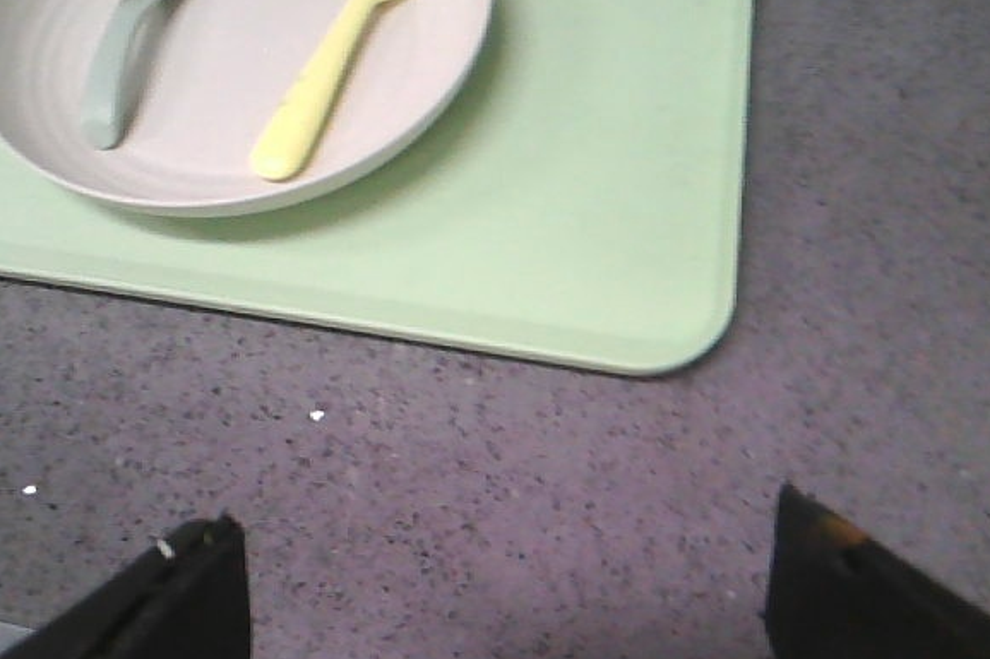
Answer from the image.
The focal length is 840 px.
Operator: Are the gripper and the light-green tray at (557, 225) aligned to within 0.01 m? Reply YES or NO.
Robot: NO
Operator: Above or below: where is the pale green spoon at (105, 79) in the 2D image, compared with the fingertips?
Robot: In the 2D image, the pale green spoon at (105, 79) is above the fingertips.
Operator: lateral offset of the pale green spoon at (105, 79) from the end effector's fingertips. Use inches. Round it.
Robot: About 7 in to the left.
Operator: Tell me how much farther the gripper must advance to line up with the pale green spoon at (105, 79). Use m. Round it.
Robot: 0.28 m along the approach axis.
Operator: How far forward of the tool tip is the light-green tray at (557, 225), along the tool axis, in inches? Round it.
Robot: 9 in in the pointing direction.
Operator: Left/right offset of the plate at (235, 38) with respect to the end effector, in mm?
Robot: Approximately 121 mm to the left.
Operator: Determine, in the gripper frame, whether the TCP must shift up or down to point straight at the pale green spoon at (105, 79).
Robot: You'd move up.
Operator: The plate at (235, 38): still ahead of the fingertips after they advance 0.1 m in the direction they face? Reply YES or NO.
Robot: YES
